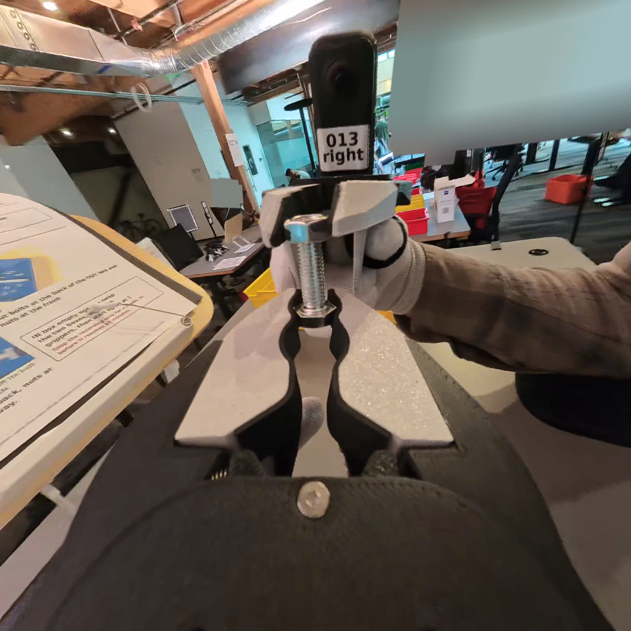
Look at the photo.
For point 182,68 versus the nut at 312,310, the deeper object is point 182,68.
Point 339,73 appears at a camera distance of 0.17 m.
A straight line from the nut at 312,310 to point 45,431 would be 0.25 m long.
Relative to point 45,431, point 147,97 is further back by 3.97 m.
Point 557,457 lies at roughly 0.26 m from the camera.
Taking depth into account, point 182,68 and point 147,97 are 1.29 m apart.
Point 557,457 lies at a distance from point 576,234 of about 3.73 m.
